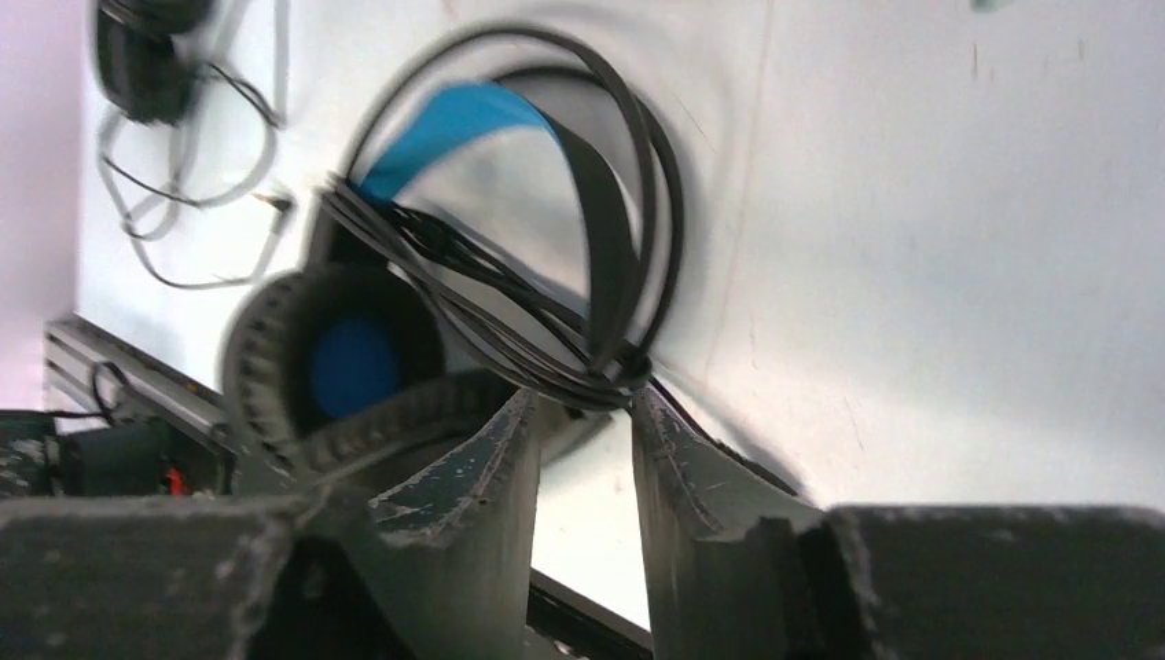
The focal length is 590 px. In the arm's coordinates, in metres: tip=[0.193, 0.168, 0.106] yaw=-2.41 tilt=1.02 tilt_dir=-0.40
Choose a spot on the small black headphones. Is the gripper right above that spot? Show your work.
Small black headphones: pixel (147, 76)
Spot straight below the gripper: (729, 375)
Offset right in the picture: about -0.401 m
Offset up in the picture: about 0.200 m
Picture right, in the arm's axes = (cos(yaw), sin(yaw)) = (cos(-2.41), sin(-2.41)) = (-0.744, -0.668)
Picture up, in the arm's axes = (-sin(yaw), cos(yaw)) = (0.668, -0.744)
Move = offset right * picture right + offset up * picture up = -0.401 * (-0.744, -0.668) + 0.200 * (0.668, -0.744) = (0.432, 0.119) m
Target = tip + move = (0.193, 0.168) + (0.432, 0.119) = (0.625, 0.287) m
Length of the move = sqrt(0.432^2 + 0.119^2) = 0.448 m
Lined up (within 0.02 m)? 0.448 >= 0.02, so no
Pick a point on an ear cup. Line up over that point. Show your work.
Ear cup: pixel (333, 343)
Spot straight below the gripper: (729, 375)
Offset right in the picture: about -0.143 m
Offset up in the picture: about 0.014 m
Picture right, in the arm's axes = (cos(yaw), sin(yaw)) = (cos(-2.41), sin(-2.41)) = (-0.744, -0.668)
Picture up, in the arm's axes = (-sin(yaw), cos(yaw)) = (0.668, -0.744)
Move = offset right * picture right + offset up * picture up = -0.143 * (-0.744, -0.668) + 0.014 * (0.668, -0.744) = (0.116, 0.085) m
Target = tip + move = (0.193, 0.168) + (0.116, 0.085) = (0.309, 0.253) m
Length of the move = sqrt(0.116^2 + 0.085^2) = 0.144 m
Lined up before moving (within 0.02 m)? 0.144 >= 0.02, so no
